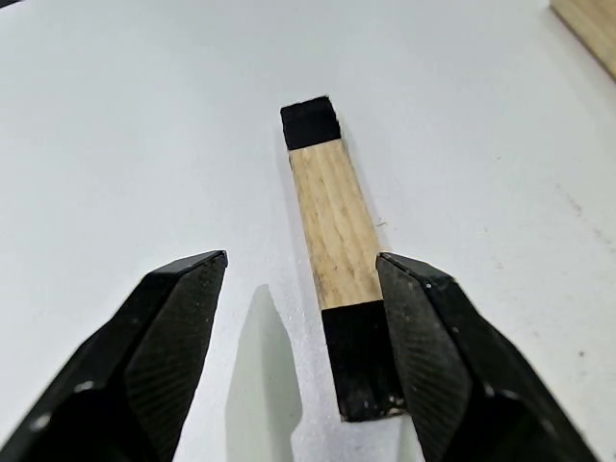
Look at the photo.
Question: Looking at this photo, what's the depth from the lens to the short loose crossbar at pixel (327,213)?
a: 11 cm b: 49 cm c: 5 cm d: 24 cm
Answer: a

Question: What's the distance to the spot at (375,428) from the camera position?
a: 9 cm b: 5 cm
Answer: a

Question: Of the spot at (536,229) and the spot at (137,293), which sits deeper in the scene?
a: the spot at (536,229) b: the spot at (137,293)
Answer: a

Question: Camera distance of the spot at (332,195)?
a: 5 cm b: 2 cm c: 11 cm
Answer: c

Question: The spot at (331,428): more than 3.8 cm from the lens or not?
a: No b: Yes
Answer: b

